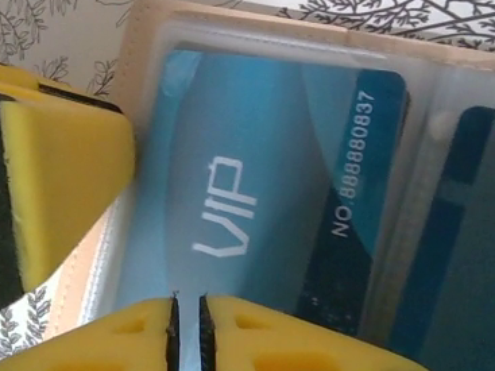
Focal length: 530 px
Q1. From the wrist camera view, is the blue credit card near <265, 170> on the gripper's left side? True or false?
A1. False

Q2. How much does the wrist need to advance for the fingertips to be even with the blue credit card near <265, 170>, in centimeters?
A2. 2.3 centimeters

